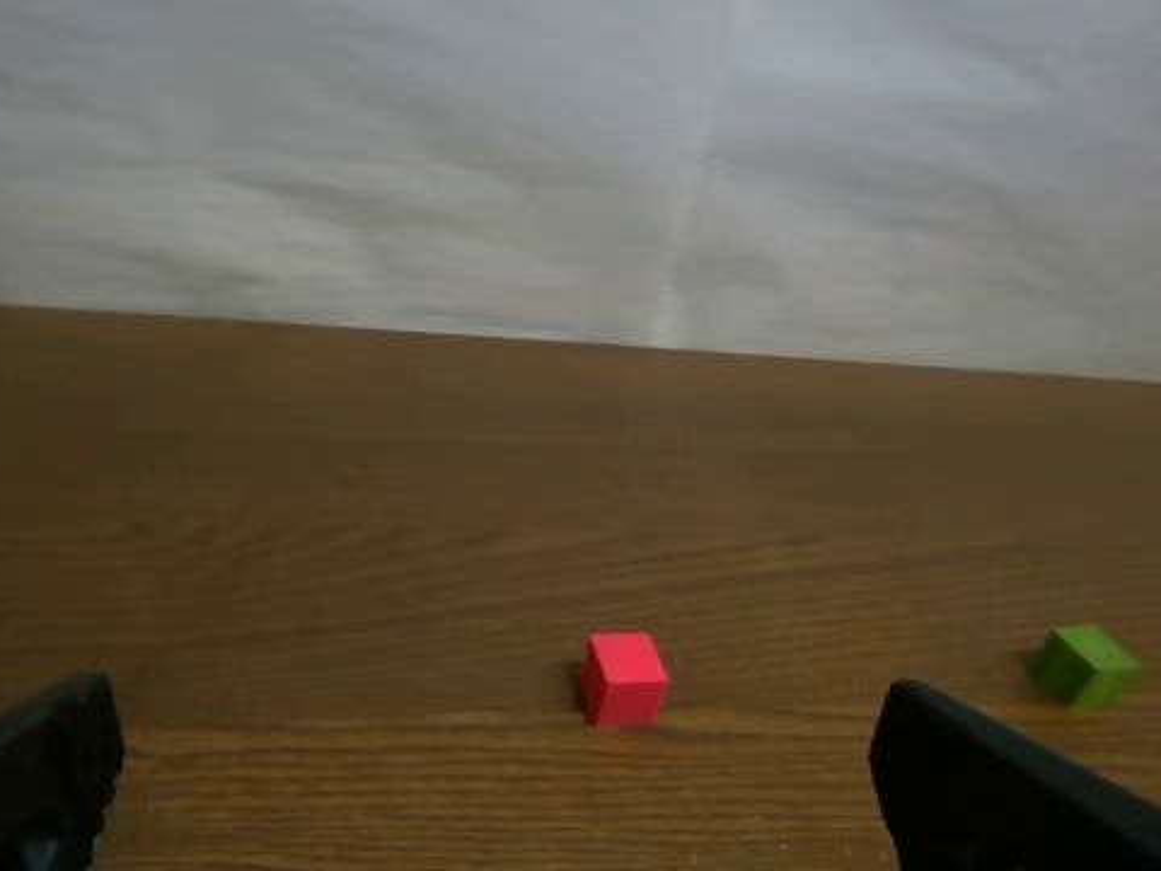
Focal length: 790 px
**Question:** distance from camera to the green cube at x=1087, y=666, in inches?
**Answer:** 14.0 in

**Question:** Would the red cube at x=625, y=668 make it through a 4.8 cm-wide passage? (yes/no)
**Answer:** yes

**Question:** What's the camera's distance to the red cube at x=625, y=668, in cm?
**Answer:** 31.4 cm

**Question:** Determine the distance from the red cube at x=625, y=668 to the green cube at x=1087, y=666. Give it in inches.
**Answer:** 8.8 in

